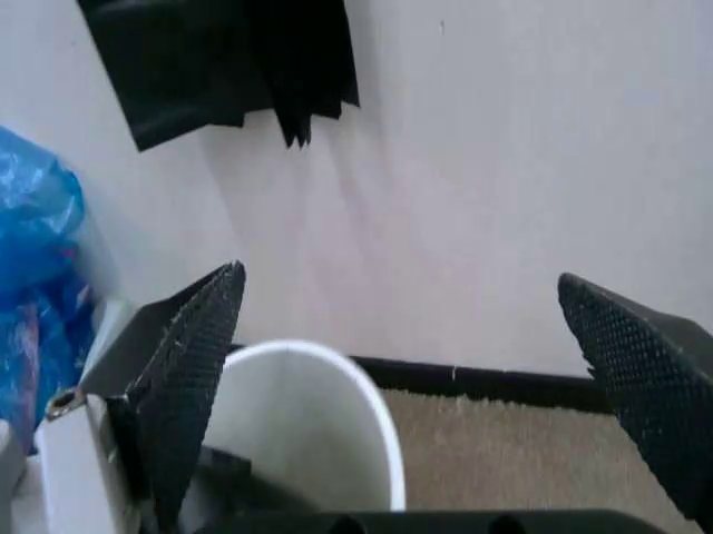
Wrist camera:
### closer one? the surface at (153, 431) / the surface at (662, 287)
The surface at (153, 431).

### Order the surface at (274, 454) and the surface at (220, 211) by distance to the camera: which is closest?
The surface at (274, 454).

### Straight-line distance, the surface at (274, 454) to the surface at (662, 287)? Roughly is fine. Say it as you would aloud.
Fifty centimetres.

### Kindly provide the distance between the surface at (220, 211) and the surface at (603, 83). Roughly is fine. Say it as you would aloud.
Fifty-two centimetres.

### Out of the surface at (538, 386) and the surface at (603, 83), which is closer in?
The surface at (603, 83).

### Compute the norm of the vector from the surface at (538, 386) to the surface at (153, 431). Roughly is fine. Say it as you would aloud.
Sixty centimetres.

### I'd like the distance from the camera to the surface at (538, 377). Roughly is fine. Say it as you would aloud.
Fifty-six centimetres.

